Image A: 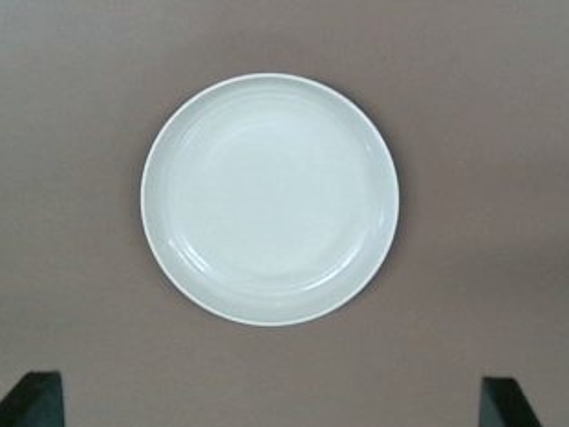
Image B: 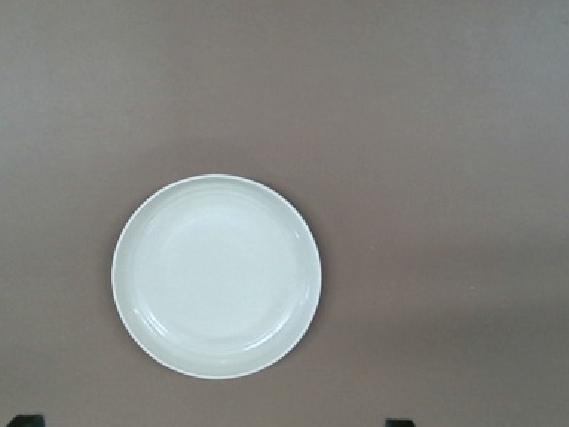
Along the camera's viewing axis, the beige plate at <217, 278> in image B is 56.5 centimetres out.
